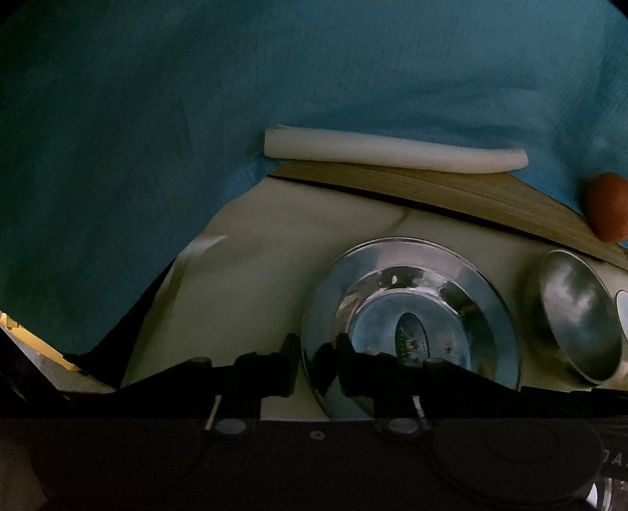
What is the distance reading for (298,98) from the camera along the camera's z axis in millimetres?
152

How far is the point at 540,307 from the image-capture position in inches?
6.29

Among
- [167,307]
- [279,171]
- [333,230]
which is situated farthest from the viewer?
[333,230]

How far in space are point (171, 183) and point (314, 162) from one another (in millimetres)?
94

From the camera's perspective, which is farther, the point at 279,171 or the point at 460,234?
the point at 460,234

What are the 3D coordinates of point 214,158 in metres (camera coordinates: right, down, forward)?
(-0.052, -0.059, 0.138)

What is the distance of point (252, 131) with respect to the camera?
0.151m

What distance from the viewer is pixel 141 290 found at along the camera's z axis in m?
0.127

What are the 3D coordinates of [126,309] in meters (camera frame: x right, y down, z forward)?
(-0.090, 0.017, 0.120)

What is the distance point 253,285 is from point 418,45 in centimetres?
19.1

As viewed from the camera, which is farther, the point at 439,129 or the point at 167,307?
the point at 439,129

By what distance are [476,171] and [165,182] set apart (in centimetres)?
20.7

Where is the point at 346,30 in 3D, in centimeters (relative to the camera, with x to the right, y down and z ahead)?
(1.7, -13.2, 12.0)

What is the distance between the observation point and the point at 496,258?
226 mm

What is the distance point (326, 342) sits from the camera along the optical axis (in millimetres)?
160

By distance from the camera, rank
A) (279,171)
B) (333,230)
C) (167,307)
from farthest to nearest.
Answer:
(333,230) > (279,171) > (167,307)

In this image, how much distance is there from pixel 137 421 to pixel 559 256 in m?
0.279

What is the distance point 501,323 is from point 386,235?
112 mm

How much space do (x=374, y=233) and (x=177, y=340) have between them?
0.528ft

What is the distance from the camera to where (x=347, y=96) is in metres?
0.162

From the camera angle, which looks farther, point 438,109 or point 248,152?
point 438,109

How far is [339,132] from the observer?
0.555 ft

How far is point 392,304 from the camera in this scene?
0.646 ft
